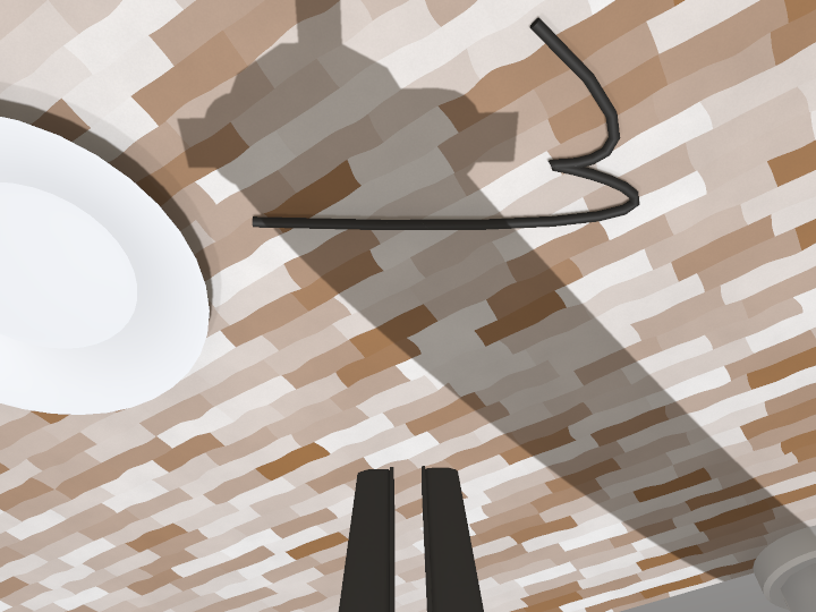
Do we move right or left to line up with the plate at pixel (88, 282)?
left
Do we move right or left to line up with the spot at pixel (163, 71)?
left
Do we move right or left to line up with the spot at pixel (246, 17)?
left
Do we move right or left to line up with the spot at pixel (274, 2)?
left
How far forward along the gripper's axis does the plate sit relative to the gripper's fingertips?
approximately 7.0 inches
